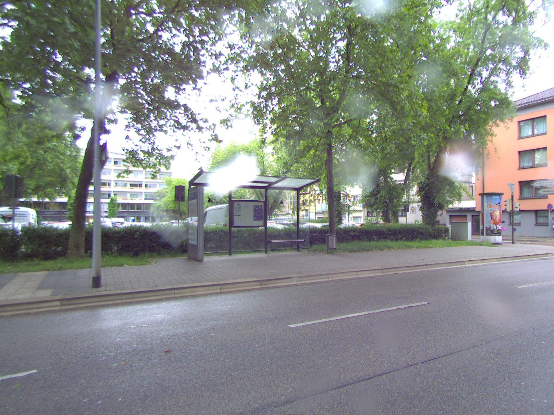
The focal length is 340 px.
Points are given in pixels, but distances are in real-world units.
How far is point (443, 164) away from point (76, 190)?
18.7 metres

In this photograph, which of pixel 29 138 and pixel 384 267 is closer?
pixel 384 267

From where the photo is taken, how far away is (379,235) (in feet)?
62.1

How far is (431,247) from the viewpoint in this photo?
14857mm

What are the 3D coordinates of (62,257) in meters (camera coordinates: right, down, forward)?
(-6.56, 1.47, 10.82)

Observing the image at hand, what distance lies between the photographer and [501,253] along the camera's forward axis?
13.2 m

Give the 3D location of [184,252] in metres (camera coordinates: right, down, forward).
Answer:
(-3.35, 1.60, 12.66)

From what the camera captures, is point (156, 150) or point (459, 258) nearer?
point (459, 258)

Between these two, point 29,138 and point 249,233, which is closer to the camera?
point 249,233

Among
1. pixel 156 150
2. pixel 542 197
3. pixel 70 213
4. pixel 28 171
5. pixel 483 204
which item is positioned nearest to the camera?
pixel 70 213

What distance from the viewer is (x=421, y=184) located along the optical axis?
20.8m

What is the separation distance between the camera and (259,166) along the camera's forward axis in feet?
151

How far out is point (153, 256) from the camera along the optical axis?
11724mm

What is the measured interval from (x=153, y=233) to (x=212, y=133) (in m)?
4.48

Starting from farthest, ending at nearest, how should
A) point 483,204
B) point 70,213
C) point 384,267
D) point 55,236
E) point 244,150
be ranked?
point 244,150
point 483,204
point 55,236
point 70,213
point 384,267

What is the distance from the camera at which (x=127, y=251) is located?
12946mm

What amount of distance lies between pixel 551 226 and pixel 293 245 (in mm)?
26469

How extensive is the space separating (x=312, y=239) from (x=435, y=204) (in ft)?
30.7

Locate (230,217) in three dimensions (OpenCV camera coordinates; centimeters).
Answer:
(-174, 37, 1301)

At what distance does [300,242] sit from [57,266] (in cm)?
1004

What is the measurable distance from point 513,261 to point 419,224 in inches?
340

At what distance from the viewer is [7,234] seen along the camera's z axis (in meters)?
11.9

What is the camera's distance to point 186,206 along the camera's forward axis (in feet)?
39.1
